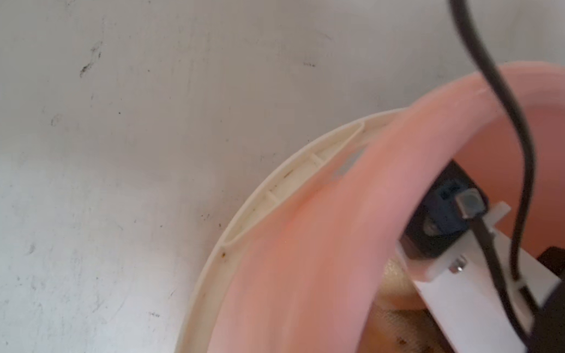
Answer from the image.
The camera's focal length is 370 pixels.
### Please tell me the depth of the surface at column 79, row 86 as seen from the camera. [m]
0.237m

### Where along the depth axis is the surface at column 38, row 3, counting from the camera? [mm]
235mm

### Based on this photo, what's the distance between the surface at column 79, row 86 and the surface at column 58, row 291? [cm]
11.8cm

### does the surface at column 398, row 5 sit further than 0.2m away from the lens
Yes

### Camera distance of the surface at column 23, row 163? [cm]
22.1cm

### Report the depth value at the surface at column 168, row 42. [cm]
26.0cm

